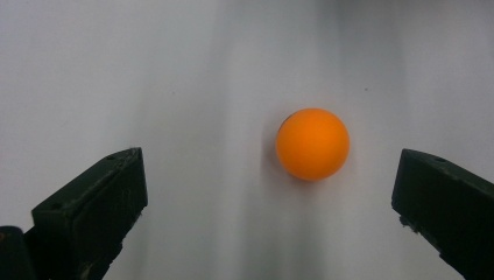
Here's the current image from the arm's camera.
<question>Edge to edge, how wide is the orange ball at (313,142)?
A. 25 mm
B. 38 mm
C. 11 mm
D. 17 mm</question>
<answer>B</answer>
